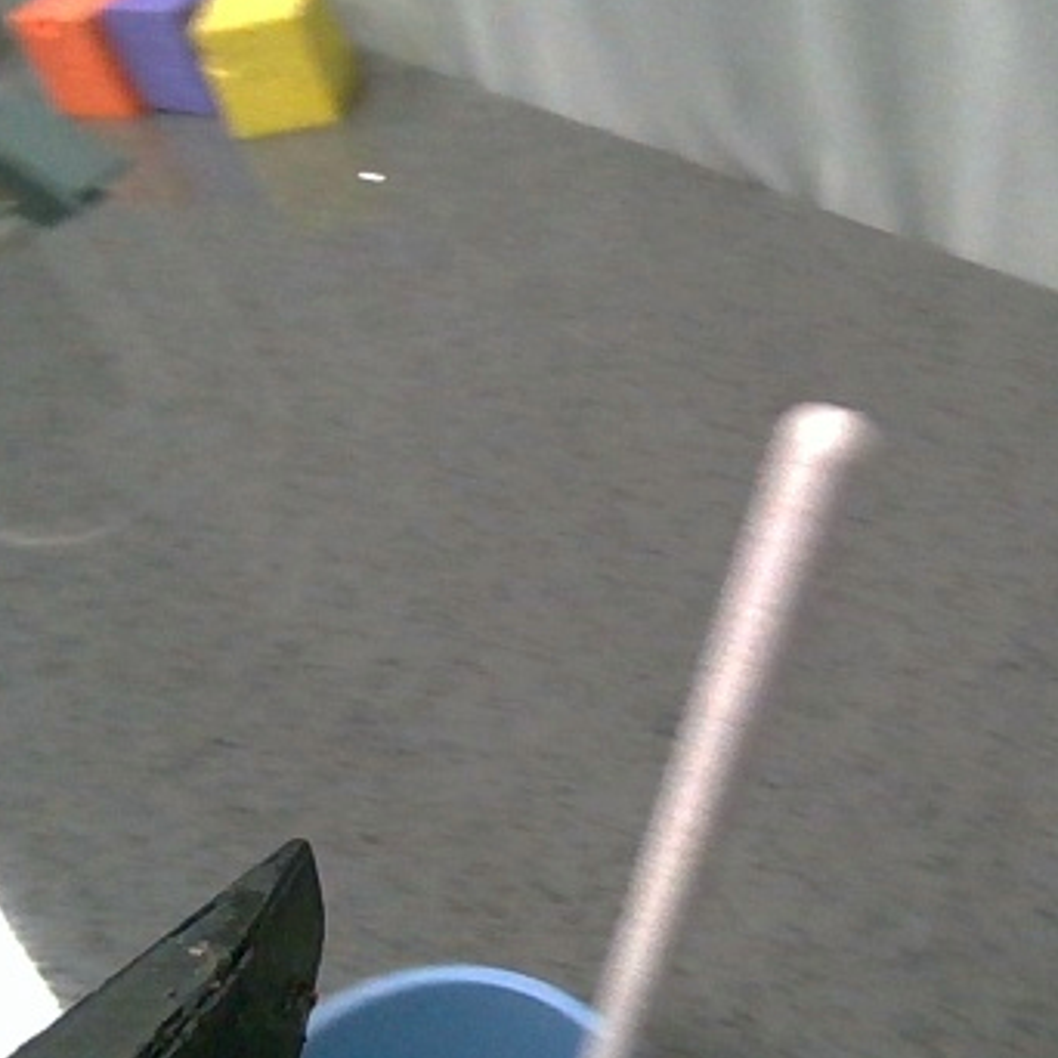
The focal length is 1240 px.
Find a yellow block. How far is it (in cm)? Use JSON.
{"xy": [276, 57], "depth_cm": 64.6}
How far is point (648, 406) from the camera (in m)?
0.462
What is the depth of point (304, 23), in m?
0.641
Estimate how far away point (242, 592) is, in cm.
42.9
